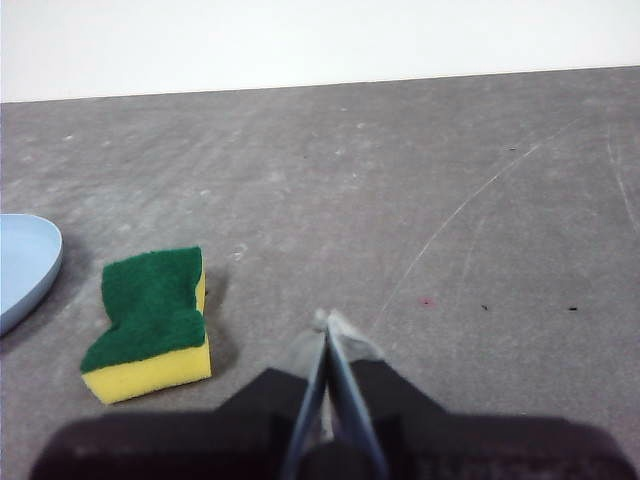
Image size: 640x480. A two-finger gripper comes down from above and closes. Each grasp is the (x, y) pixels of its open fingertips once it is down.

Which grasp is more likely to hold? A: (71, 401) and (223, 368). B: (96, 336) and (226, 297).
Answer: B

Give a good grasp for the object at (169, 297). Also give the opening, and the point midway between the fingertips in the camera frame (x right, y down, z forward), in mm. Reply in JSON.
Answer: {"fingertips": [[96, 325], [222, 310]], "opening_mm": 86, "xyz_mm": [-114, 54, 307]}

